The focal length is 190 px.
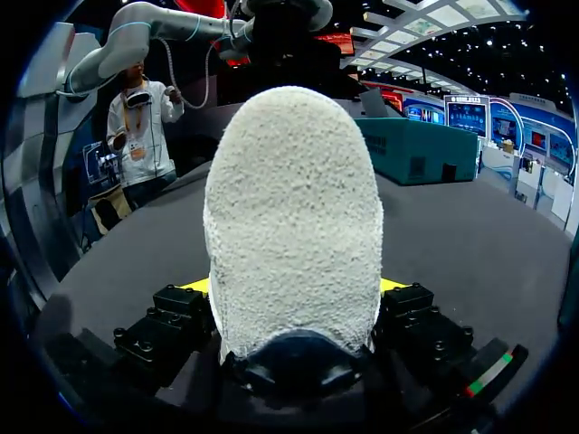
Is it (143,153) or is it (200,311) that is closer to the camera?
(200,311)

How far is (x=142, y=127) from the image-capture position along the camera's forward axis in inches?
32.51

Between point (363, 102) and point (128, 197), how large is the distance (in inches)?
55.24

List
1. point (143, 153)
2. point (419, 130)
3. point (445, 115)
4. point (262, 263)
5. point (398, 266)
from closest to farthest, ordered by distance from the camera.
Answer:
point (262, 263) < point (398, 266) < point (419, 130) < point (143, 153) < point (445, 115)

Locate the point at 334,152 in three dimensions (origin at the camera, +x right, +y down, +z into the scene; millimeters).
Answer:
(14, -19, 62)

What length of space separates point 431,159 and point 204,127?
266.3cm

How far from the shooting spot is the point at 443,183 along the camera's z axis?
13.95 inches

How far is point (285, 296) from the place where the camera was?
0.190 feet

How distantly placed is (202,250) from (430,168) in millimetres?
455

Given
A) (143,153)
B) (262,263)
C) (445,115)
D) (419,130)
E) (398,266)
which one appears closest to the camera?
(262,263)

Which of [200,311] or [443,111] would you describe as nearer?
[200,311]

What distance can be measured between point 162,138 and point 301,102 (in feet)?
4.673

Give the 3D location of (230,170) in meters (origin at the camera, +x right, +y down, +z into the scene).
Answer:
(-0.022, -0.013, 0.062)

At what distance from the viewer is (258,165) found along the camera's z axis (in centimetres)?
6.1

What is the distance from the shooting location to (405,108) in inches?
171.22

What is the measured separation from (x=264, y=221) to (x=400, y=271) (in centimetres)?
14.7

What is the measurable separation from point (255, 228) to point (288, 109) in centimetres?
4.2

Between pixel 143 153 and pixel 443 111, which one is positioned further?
pixel 443 111

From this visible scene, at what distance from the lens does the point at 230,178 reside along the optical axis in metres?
0.062

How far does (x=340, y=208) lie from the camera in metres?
0.062

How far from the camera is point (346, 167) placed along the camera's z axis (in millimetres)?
62

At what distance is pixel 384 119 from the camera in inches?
14.77

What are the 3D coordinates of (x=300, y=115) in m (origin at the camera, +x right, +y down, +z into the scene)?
(0.002, -0.032, 0.061)
